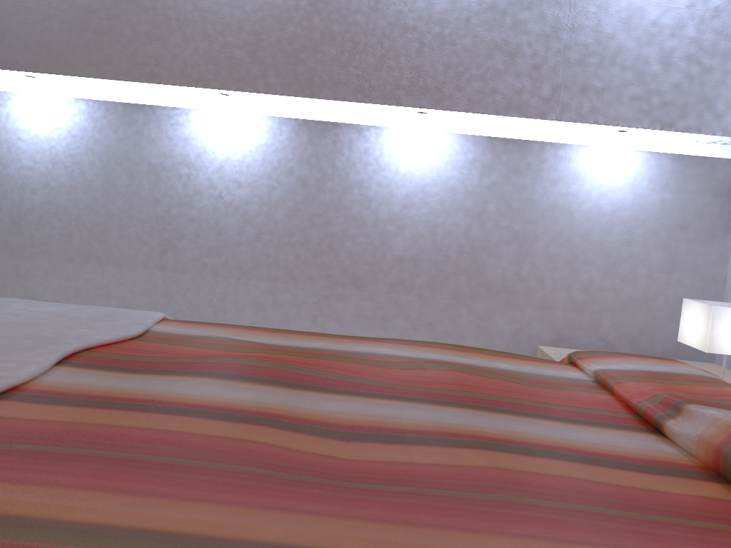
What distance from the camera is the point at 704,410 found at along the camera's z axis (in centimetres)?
116

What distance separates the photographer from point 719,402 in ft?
4.39

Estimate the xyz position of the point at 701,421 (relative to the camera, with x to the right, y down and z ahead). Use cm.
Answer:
(61, 27, 114)

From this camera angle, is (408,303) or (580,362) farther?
(408,303)

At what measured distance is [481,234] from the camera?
316 centimetres

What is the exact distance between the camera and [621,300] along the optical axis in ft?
10.4

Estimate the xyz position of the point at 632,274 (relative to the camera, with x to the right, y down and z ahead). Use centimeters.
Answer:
(133, 0, 315)

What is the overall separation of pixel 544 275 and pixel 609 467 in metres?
2.23

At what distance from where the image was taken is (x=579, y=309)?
3.18 metres

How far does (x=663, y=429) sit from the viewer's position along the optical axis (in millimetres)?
1222

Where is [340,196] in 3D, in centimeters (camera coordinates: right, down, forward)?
(-12, -39, 317)

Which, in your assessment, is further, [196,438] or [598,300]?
[598,300]

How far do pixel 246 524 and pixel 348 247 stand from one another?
2524 mm

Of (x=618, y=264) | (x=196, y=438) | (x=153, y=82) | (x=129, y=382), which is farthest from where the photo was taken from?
(x=618, y=264)

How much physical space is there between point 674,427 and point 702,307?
50.7 inches

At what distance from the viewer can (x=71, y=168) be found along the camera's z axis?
3198 millimetres

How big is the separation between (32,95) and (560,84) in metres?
2.57

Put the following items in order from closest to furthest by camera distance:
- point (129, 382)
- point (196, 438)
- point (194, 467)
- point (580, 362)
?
point (194, 467) < point (196, 438) < point (129, 382) < point (580, 362)

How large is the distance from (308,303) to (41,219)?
1.43m

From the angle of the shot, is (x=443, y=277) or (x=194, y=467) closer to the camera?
(x=194, y=467)

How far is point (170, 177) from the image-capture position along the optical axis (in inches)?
125

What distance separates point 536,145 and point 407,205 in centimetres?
70

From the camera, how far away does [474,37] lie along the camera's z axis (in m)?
2.87
